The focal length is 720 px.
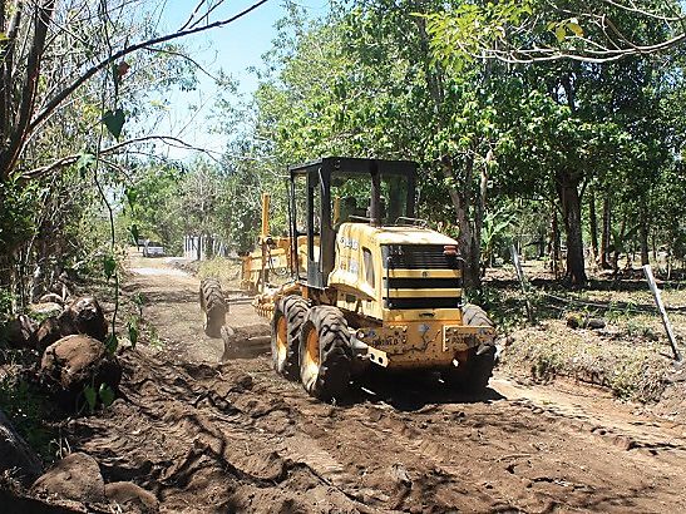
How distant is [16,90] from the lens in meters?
9.72

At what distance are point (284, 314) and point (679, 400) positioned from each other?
16.9 feet

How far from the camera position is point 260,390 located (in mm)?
9345

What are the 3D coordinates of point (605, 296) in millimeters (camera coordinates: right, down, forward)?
(6811, 1027, 18915)

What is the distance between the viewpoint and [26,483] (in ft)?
17.2

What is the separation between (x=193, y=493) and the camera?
18.4 feet

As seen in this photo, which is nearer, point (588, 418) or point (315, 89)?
point (588, 418)

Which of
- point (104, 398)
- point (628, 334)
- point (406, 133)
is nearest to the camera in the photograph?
point (104, 398)

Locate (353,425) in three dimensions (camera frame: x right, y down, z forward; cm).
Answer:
(11, 182, 779)

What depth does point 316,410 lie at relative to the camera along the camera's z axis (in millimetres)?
8356

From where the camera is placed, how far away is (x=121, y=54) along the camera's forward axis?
5.20 metres

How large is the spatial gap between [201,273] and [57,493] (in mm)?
33065

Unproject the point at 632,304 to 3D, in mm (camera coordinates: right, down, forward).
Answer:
(6372, 1035, 16018)

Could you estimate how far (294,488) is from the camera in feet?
18.7

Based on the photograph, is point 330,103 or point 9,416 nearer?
point 9,416

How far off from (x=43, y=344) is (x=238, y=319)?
545 cm

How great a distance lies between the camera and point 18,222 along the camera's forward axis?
8297mm

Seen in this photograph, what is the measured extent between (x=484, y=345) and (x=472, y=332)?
1.55ft

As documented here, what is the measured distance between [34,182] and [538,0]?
7430 mm

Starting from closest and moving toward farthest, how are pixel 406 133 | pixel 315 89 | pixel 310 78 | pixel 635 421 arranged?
pixel 635 421, pixel 406 133, pixel 315 89, pixel 310 78

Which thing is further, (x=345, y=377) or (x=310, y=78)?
(x=310, y=78)

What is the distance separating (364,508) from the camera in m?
5.38

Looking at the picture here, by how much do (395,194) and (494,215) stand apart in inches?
320
